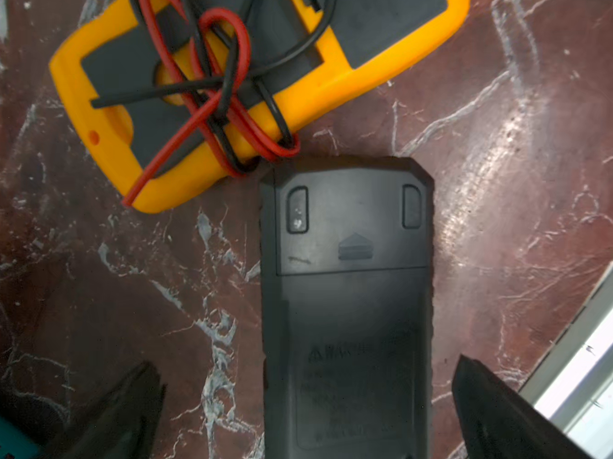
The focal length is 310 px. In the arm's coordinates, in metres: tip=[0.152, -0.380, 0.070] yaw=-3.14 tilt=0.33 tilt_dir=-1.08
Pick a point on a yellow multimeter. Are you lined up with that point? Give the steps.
Yellow multimeter: at (285, 30)
Where the gripper would land: (313, 345)
Offset right in the picture ≈ -0.011 m
Offset up in the picture ≈ 0.099 m
Picture right, in the arm's axes = (cos(yaw), sin(yaw)) = (cos(-3.14), sin(-3.14)) = (-1.000, -0.002)
Picture up, in the arm's axes = (-sin(yaw), cos(yaw)) = (0.002, -1.000)
Move = offset right × picture right + offset up × picture up = -0.011 × (-1.000, -0.002) + 0.099 × (0.002, -1.000) = (0.011, -0.099) m
Goal = tip + move = (0.152, -0.380) + (0.011, -0.099) = (0.163, -0.479) m
Length of the move = √(0.011² + (-0.099)²) = 0.100 m
Lined up (within 0.02 m)? 0.100 ≥ 0.02, so no
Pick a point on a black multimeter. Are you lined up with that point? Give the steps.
Black multimeter: at (344, 306)
Where the gripper would land: (313, 345)
Offset right in the picture ≈ 0.010 m
Offset up in the picture ≈ 0.013 m
Picture right, in the arm's axes = (cos(yaw), sin(yaw)) = (cos(-3.14), sin(-3.14)) = (-1.000, -0.002)
Picture up, in the arm's axes = (-sin(yaw), cos(yaw)) = (0.002, -1.000)
Move = offset right × picture right + offset up × picture up = 0.010 × (-1.000, -0.002) + 0.013 × (0.002, -1.000) = (-0.010, -0.013) m
Goal = tip + move = (0.152, -0.380) + (-0.010, -0.013) = (0.142, -0.393) m
Length of the move = √((-0.010)² + (-0.013)²) = 0.016 m
Lined up (within 0.02 m)? 0.016 < 0.02, so yes
